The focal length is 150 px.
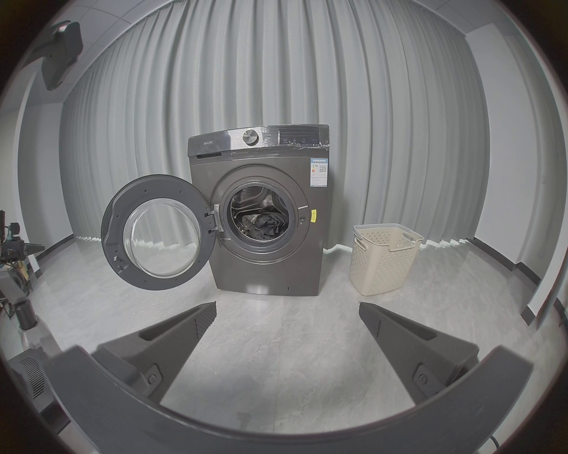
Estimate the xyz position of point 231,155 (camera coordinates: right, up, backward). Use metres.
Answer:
(-0.207, 0.280, -0.552)

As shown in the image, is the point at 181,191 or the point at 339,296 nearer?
the point at 181,191

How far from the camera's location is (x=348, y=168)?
1.068m

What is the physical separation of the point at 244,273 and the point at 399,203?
1.294 meters

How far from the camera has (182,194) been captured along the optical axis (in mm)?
507

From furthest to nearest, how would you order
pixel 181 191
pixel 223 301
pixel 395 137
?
pixel 395 137
pixel 223 301
pixel 181 191

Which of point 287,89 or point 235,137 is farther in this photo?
point 287,89

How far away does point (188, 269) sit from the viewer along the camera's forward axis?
57.0cm

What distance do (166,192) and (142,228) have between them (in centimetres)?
140.9

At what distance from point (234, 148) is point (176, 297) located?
0.896m

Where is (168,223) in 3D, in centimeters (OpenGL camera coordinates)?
(-113.5, 2.8, -128.4)

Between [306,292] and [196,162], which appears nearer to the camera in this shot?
[196,162]

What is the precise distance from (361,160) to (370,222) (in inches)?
20.25

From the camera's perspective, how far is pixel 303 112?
887 mm

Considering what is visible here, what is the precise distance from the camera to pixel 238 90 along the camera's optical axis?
0.848m

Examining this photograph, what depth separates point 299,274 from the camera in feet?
2.437

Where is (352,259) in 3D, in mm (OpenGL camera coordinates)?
(415, -200, -886)

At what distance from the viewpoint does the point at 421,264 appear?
97.6 cm

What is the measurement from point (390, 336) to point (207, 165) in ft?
2.331

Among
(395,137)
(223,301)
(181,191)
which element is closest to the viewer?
(181,191)

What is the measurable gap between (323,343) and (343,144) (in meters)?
1.214

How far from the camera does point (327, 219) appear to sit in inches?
46.85

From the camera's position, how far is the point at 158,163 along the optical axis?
1071mm
